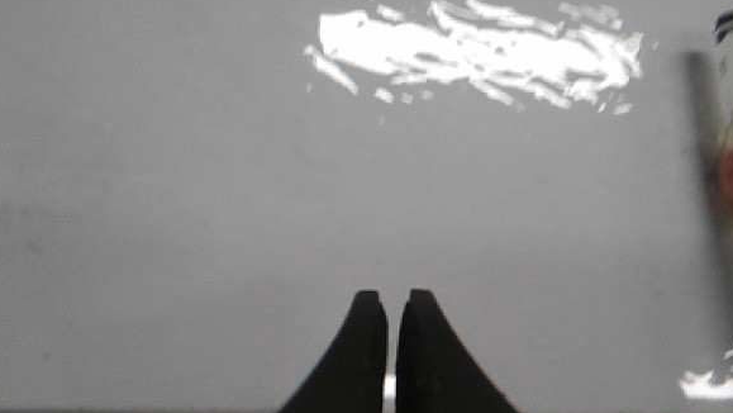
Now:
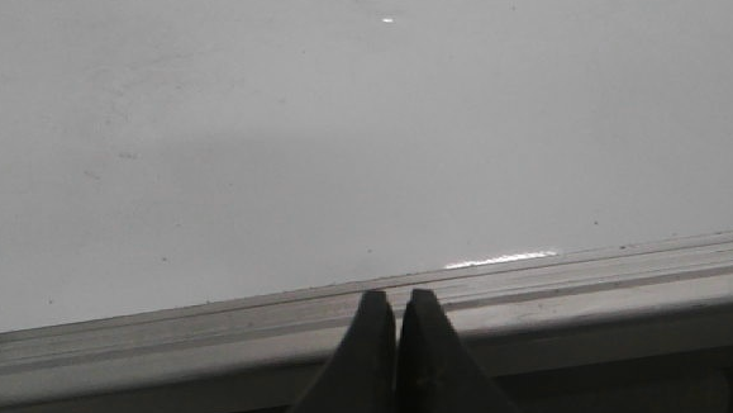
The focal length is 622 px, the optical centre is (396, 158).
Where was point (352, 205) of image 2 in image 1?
[251, 335]
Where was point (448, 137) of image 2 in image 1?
[353, 285]
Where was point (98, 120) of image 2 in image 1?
[13, 208]
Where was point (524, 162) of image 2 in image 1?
hidden
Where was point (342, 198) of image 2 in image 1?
[242, 326]
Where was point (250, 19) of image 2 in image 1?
[192, 142]
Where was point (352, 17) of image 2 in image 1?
[288, 159]
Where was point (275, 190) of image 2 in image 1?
[178, 308]
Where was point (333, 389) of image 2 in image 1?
on the gripper
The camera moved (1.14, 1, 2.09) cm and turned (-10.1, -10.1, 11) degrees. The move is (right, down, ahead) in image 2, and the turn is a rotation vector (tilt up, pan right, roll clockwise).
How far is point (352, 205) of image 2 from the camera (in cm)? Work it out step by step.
In image 1: (251, 335)
Lens distortion: small
With the camera's turn undone = (251, 335) rotated by (10.1, 10.1, -11) degrees = (390, 232)
Disparity in x = 390 − 352 = 38 px
Pixels from centre = 390 − 396 = -6 px
Depth = (focal length × move right − pixels from centre × move ahead) ÷ disparity = (622 × 1.14 − (-6) × 2.09) ÷ 38 = (709.08 − (-12.54)) ÷ 38 = 721.62 ÷ 38 = 19.0 cm
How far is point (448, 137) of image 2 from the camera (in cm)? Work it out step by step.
In image 1: (353, 285)
Lens distortion: small
With the camera's turn undone = (353, 285) rotated by (10.1, 10.1, -11) degrees = (477, 170)
Disparity in y = 170 − 137 = 33 px
Pixels from centre = 170 − 158 = 12 px
Depth = (focal length × move down − pixels from centre × move ahead) ÷ disparity = (622 × 1 − 12 × 2.09) ÷ 33 = (622 − 25.08) ÷ 33 = 596.92 ÷ 33 = 18.1 cm
